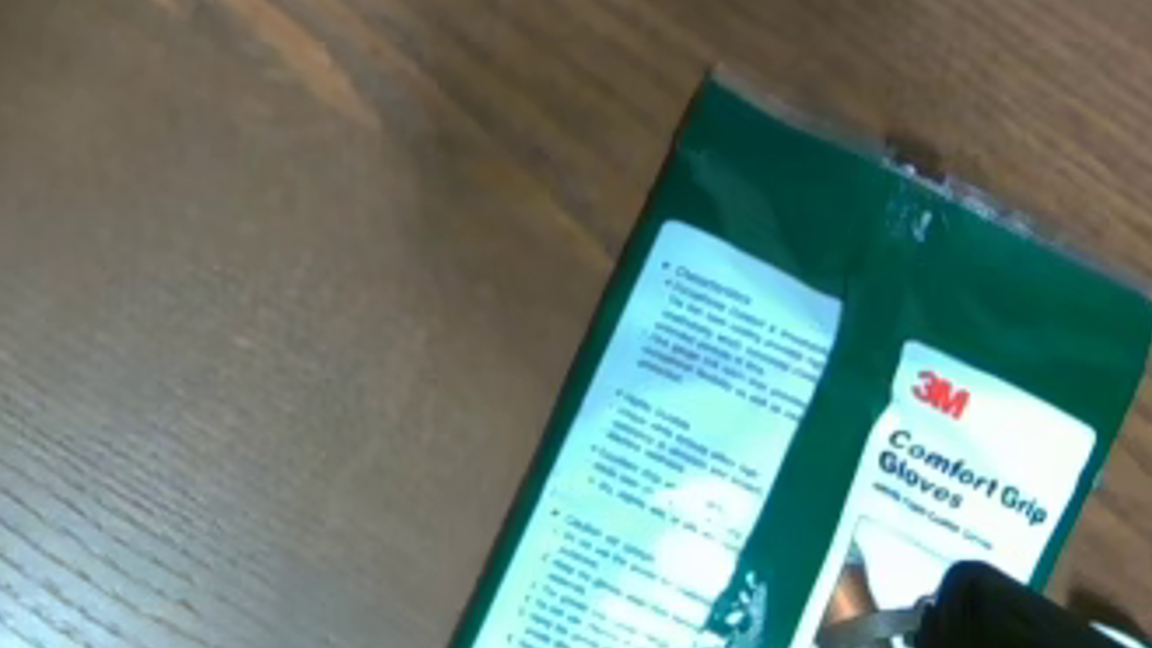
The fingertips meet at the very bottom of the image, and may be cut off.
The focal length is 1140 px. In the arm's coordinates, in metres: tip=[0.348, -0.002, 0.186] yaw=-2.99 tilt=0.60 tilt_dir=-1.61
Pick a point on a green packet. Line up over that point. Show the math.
Green packet: at (852, 383)
Going straight down, the gripper lands at: (339, 459)
Offset right in the picture ≈ 0.129 m
Offset up in the picture ≈ 0.021 m
Picture right, in the arm's axes = (cos(yaw), sin(yaw)) = (cos(-2.99), sin(-2.99)) = (-0.989, -0.151)
Picture up, in the arm's axes = (-sin(yaw), cos(yaw)) = (0.151, -0.989)
Move = offset right · picture right + offset up · picture up = 0.129 · (-0.989, -0.151) + 0.021 · (0.151, -0.989) = (-0.124, -0.040) m
Target = tip + move = (0.348, -0.002) + (-0.124, -0.040) = (0.224, -0.042) m
Distance to move = √((-0.124)² + (-0.040)²) = 0.130 m
Lined up before moving (within 0.02 m)? 0.130 ≥ 0.02, so no
